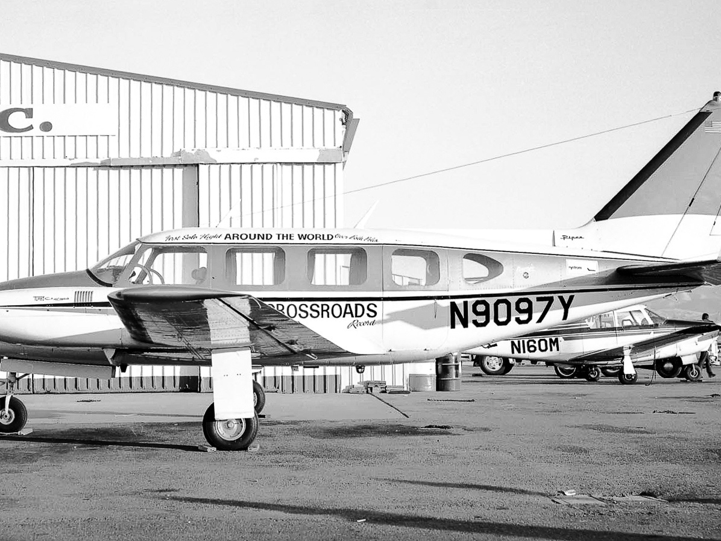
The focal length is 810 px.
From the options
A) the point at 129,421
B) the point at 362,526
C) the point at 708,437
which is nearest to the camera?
the point at 362,526

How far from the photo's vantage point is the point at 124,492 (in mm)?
6466

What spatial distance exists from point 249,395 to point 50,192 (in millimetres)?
11570

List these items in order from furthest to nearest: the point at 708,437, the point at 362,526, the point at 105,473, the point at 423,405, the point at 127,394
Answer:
the point at 127,394 → the point at 423,405 → the point at 708,437 → the point at 105,473 → the point at 362,526

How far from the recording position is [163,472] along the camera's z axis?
295 inches

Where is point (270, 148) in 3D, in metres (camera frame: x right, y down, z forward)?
(-2.06, -2.82, 18.68)

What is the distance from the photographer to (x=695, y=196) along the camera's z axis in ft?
37.7

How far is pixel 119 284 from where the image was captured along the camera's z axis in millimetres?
10142

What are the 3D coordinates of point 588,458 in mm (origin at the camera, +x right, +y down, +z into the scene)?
(2357, 1949, 8448)

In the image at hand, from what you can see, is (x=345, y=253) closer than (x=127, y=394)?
Yes

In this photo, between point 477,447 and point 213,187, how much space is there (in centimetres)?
1109

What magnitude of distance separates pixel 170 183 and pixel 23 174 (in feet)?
11.2

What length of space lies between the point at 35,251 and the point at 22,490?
42.4 ft

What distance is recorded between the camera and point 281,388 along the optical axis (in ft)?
60.9

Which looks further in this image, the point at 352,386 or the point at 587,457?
the point at 352,386

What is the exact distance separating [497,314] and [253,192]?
9238 millimetres

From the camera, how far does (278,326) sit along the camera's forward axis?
9.09m

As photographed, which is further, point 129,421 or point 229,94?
point 229,94

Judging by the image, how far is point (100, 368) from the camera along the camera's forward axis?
35.3ft

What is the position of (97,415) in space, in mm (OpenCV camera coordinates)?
(-4369, 2412, 13396)

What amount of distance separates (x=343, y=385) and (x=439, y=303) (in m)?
8.55

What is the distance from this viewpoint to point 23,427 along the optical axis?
36.4 feet

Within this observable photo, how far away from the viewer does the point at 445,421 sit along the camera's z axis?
12.0m
